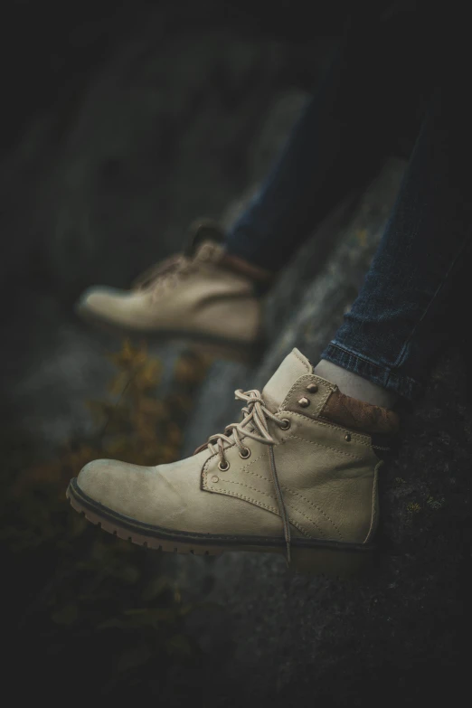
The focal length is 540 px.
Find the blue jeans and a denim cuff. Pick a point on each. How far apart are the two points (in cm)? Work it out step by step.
Blue jeans: pixel (415, 219), depth ≈ 46.9 cm
Denim cuff: pixel (372, 372), depth ≈ 46.7 cm
Gap in the image plane ≈ 13.8 cm
Depth gap = 46.9 − 46.7 = 0.2 cm
Distance = √(gap in the image plane² + depth gap²) = √(13.8² + 0.2²) = 13.8 cm
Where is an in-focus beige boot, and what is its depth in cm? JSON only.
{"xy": [260, 479], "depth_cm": 49.0}
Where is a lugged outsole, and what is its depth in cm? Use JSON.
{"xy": [299, 556], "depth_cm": 48.7}
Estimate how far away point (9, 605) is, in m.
0.569
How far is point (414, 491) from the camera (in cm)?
49.4
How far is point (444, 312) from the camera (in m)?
0.469
